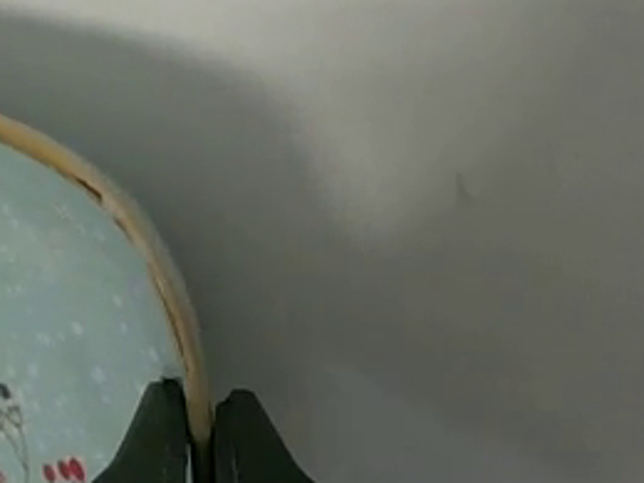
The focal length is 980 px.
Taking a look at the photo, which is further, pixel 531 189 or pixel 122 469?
pixel 531 189

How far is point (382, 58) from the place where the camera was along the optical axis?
0.453ft

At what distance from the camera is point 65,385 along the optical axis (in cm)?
17.5

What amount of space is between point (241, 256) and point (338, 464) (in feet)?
0.131

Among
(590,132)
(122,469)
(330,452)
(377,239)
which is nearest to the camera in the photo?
(122,469)

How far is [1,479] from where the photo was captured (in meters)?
0.200

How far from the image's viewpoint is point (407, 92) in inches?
5.44

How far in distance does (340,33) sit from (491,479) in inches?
2.81

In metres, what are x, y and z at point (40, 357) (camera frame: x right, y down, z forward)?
(-0.052, 0.022, 0.177)

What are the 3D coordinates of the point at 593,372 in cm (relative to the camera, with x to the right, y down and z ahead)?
(3.7, 1.8, 13.7)

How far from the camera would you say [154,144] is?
16.9cm

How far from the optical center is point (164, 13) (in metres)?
0.158

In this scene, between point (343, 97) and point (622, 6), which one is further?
point (343, 97)

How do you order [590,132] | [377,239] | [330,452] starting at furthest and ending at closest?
[330,452] → [377,239] → [590,132]

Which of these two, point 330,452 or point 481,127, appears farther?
point 330,452

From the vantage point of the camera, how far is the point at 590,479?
14.3 cm

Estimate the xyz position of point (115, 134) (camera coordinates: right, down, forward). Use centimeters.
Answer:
(-3.7, -1.9, 17.3)

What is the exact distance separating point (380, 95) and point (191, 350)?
4.7 centimetres

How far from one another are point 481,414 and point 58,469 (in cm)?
8.5

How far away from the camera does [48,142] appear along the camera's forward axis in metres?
0.159

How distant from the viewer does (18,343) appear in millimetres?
180

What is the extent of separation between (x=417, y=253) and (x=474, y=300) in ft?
0.035

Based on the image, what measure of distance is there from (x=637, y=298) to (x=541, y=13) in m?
0.038
